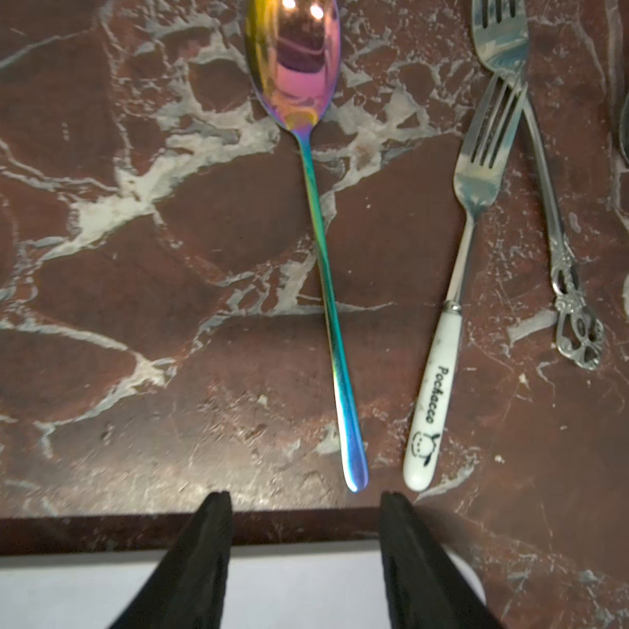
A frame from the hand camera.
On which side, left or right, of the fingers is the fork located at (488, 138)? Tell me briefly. Pretty sure it's right.
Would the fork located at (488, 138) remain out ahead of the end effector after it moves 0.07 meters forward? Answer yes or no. yes
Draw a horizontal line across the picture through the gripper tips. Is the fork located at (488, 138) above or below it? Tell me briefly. In the picture, the fork located at (488, 138) is above the gripper tips.
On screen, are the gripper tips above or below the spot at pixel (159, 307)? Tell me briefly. The gripper tips appear below the spot at pixel (159, 307) in the 2D image.
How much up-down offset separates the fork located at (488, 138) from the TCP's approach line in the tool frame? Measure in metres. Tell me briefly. Target offset 0.081 meters up.
